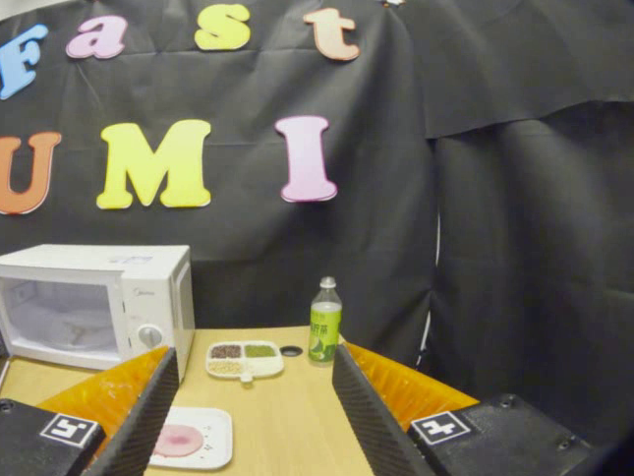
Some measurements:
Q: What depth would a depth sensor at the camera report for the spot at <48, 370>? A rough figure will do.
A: ~399 mm.
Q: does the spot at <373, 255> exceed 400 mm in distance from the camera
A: Yes.
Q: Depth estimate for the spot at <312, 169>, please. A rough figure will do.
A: ~874 mm.
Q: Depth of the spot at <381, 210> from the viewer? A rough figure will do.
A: ~937 mm.
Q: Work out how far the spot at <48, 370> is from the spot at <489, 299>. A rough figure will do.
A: ~1048 mm.
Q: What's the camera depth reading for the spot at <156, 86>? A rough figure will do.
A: ~736 mm.
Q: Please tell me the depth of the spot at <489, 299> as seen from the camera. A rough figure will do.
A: ~748 mm.
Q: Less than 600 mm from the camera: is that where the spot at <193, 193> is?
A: No.
